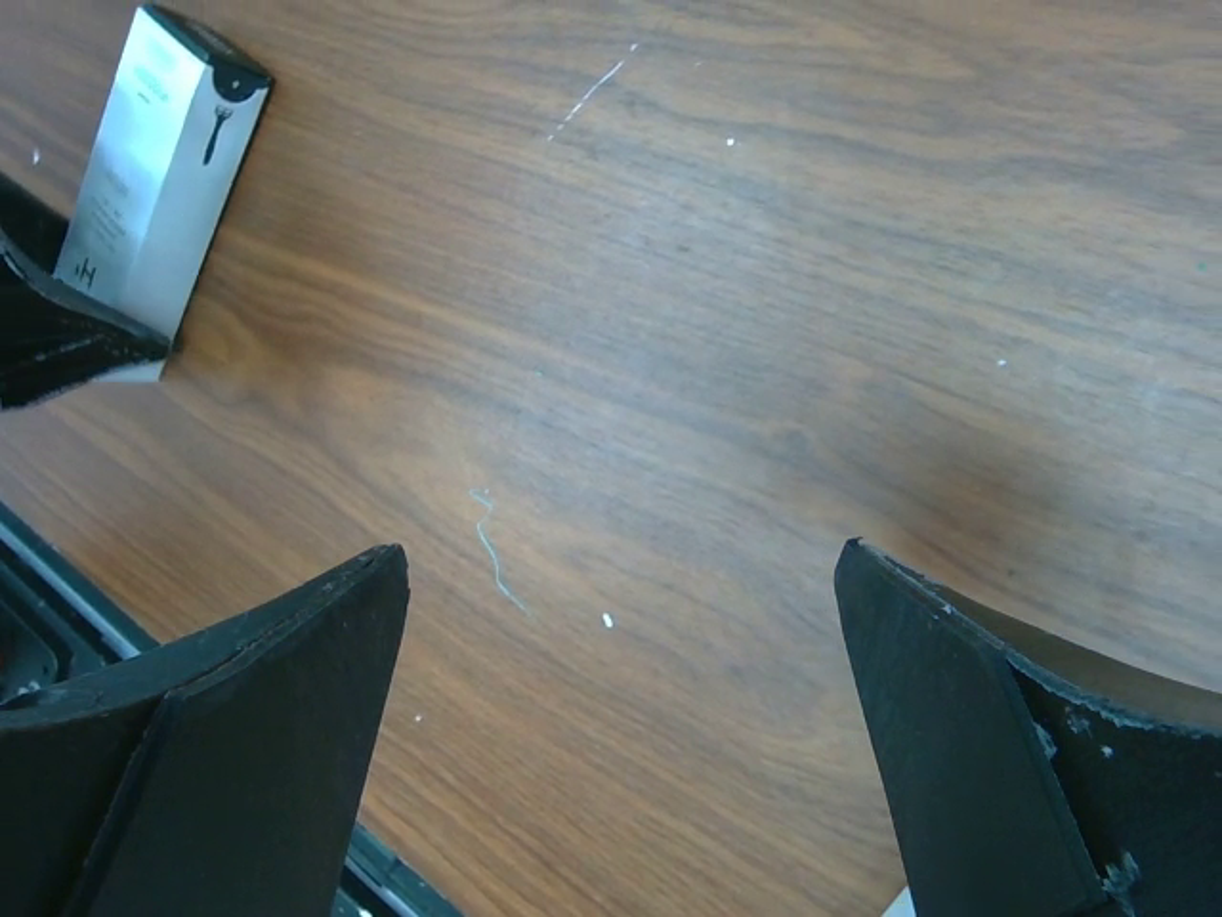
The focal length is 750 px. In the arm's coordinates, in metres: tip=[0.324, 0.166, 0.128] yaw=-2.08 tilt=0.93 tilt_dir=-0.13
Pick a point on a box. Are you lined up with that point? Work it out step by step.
Box: at (188, 96)
Going straight down, the gripper lands at: (775, 512)
Offset right in the image ≈ -0.246 m
Offset up in the image ≈ 0.172 m
Image right, in the arm's axes = (cos(yaw), sin(yaw)) = (cos(-2.08), sin(-2.08)) = (-0.487, -0.873)
Image up, in the arm's axes = (-sin(yaw), cos(yaw)) = (0.873, -0.487)
Move = offset right * image right + offset up * image up = -0.246 * (-0.487, -0.873) + 0.172 * (0.873, -0.487) = (0.270, 0.131) m
Goal = tip + move = (0.324, 0.166) + (0.270, 0.131) = (0.594, 0.297) m
Length of the move = sqrt(0.270^2 + 0.131^2) = 0.300 m
Lined up (within 0.02 m)? 0.300 >= 0.02, so no
